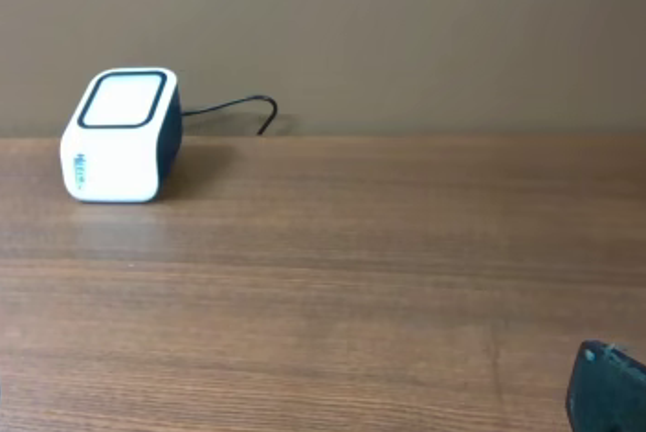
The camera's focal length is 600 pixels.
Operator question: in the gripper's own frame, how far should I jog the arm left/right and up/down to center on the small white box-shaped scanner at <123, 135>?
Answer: Left: 14.0 centimeters, down: 13.2 centimeters.
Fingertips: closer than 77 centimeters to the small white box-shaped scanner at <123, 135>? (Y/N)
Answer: Y.
